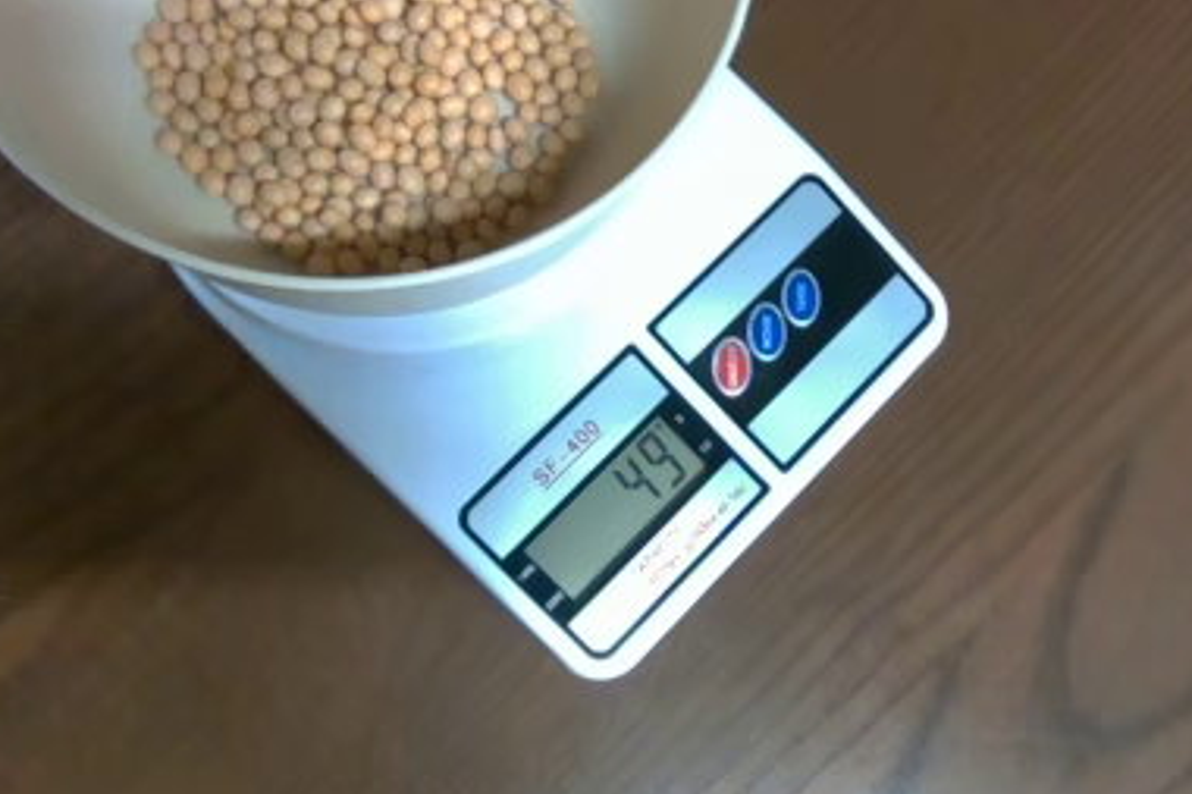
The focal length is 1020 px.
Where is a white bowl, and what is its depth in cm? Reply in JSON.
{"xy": [29, 32], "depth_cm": 21.8}
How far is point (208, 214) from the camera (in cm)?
24.6
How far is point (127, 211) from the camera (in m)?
0.219
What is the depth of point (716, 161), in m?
0.284
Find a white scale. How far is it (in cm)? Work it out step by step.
Position in the image: (628, 400)
Endpoints: (389, 485), (766, 108)
Apparent span = √((766 − 389)² + (485 − 108)²) = 533 px
Actual span ≈ 14.9 cm
Distance from the camera = focal length × actual span ÷ apparent span = 1020 × 14.9 ÷ 533 = 28.5 cm
